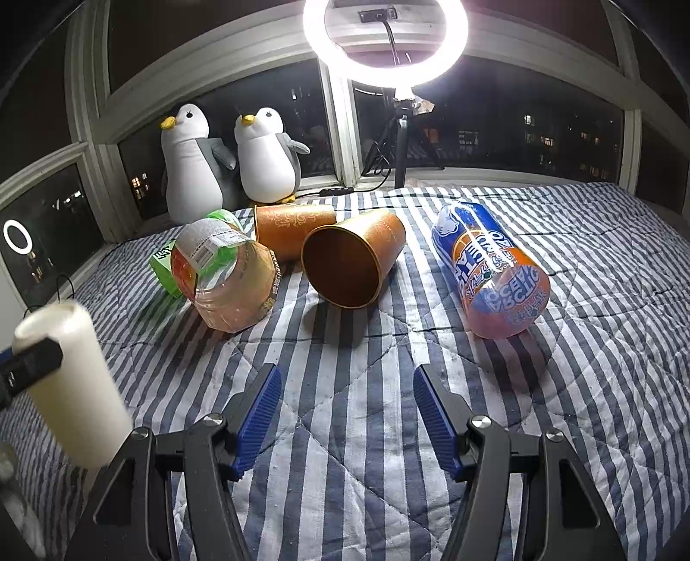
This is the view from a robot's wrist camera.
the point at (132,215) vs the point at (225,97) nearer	point at (225,97)
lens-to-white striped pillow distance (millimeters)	white striped pillow not visible
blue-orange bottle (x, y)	(492,276)
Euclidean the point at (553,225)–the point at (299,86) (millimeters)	558
